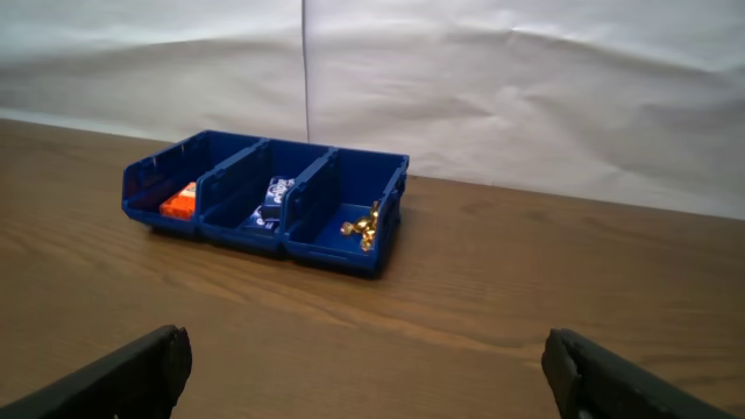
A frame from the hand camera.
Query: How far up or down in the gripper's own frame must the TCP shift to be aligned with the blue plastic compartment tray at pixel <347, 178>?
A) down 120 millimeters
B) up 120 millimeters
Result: A
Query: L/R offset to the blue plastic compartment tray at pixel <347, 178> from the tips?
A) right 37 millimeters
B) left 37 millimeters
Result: B
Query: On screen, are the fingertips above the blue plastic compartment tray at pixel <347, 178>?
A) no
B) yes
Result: A
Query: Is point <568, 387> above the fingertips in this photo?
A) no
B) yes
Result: A
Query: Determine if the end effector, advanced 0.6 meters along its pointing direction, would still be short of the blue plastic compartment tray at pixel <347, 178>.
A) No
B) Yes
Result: A
